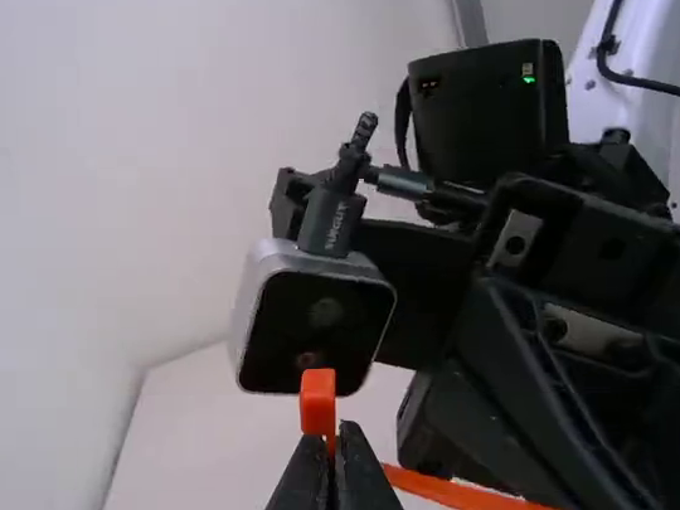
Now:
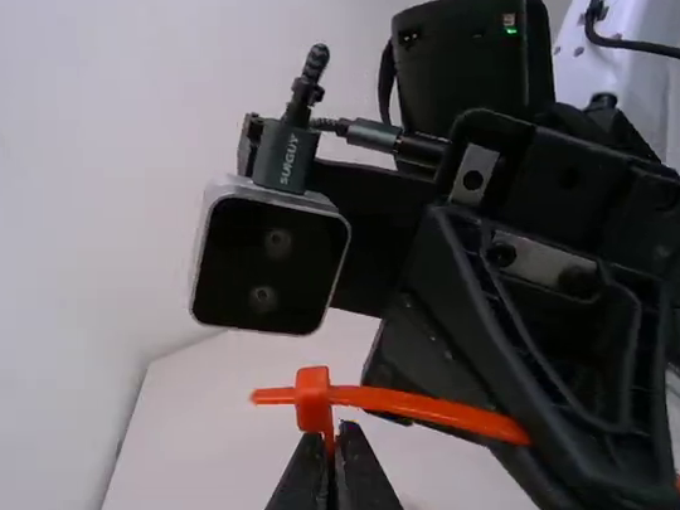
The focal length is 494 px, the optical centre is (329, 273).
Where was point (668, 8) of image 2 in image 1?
[675, 43]
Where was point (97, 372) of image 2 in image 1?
[96, 378]
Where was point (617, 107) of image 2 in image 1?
[631, 143]
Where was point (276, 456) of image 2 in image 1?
[276, 467]
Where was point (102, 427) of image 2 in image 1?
[101, 434]
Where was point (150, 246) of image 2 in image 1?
[151, 253]
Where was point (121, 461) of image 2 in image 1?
[119, 469]
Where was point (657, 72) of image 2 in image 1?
[665, 106]
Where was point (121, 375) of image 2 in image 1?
[120, 382]
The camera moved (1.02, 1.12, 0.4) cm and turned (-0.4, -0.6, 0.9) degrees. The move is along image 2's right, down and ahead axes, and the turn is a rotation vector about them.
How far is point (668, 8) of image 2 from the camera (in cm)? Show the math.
Match in image 1: (675, 43)
Lens distortion: small
Corrected for the turn = (675, 43) rotated by (0.4, 0.6, -0.9) degrees = (680, 32)
Parallax in y = 32 − 8 = 24 px
Pixels from centre = 32 − 273 = -241 px
Depth = (focal length × move down − pixels from centre × move ahead) ÷ parallax = (494 × 1.12 − (-241) × 0.4) ÷ 24 = (553.28 − (-96.4)) ÷ 24 = 649.68 ÷ 24 = 27.1 cm
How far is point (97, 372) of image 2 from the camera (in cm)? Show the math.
Match in image 1: (96, 378)
Lens distortion: small
Corrected for the turn = (96, 378) rotated by (0.4, 0.6, -0.9) degrees = (104, 377)
Parallax in x = 104 − 97 = 7 px, too small to triangulate
Estimated depth ≈ 80.6 cm
